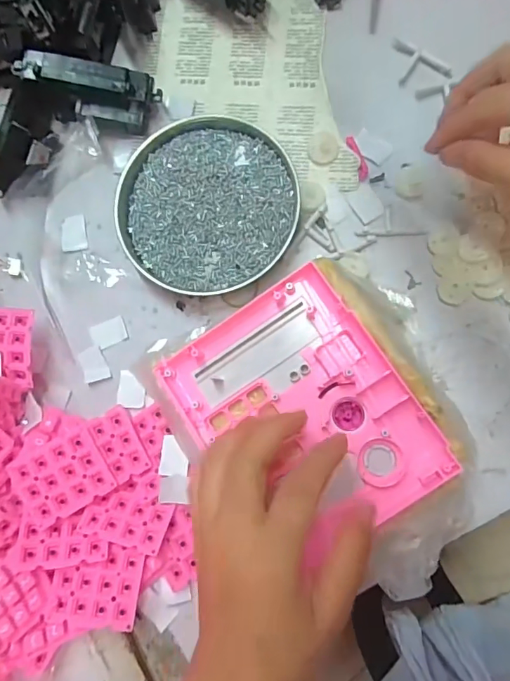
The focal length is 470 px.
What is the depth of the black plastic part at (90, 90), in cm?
35.7
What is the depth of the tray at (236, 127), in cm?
36.3
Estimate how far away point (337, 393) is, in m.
0.299
